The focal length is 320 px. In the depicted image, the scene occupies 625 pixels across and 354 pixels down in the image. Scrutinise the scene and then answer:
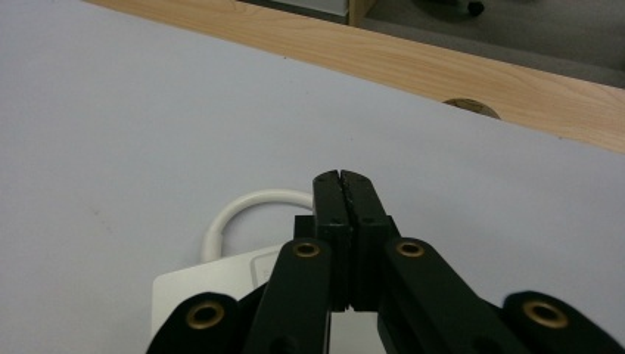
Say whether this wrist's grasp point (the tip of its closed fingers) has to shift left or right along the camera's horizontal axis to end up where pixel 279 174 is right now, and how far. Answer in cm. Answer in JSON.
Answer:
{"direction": "left", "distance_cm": 2.9}

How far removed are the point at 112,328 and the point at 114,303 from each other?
0.012 metres

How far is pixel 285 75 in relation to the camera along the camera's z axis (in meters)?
0.250

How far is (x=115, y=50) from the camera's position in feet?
0.924

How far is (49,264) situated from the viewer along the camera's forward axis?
0.167 m

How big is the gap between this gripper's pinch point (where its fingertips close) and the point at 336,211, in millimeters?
29

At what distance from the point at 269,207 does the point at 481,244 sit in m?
0.114

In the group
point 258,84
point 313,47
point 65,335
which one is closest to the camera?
point 65,335

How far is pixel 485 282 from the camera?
0.152m

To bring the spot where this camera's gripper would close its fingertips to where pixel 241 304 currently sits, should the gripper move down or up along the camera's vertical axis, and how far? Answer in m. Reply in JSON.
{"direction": "down", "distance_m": 0.018}

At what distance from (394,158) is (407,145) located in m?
0.014

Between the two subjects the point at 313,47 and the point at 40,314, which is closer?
the point at 40,314

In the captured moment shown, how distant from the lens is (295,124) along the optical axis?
21.9 cm

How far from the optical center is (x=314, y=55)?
0.976ft

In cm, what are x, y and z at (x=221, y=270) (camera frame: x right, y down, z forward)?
(-3.8, 4.0, 13.6)

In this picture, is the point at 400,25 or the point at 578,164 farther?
the point at 400,25

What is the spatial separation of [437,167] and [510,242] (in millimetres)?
56

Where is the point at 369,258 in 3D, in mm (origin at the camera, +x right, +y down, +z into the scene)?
(14, 20, 77)

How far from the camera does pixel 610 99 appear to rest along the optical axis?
24.8 cm

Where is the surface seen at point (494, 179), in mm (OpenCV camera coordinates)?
(106, 1, 186)

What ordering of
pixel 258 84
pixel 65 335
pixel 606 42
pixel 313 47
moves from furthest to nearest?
1. pixel 606 42
2. pixel 313 47
3. pixel 258 84
4. pixel 65 335

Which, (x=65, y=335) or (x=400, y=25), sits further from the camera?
(x=400, y=25)

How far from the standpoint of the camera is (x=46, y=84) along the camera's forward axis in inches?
10.13

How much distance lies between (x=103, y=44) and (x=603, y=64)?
1.606 metres

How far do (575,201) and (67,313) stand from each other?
268 millimetres

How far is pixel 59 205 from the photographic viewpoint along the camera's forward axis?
0.617 feet

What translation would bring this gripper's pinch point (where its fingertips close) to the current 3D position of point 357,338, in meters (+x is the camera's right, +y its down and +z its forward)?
(0.008, 0.052, 0.003)
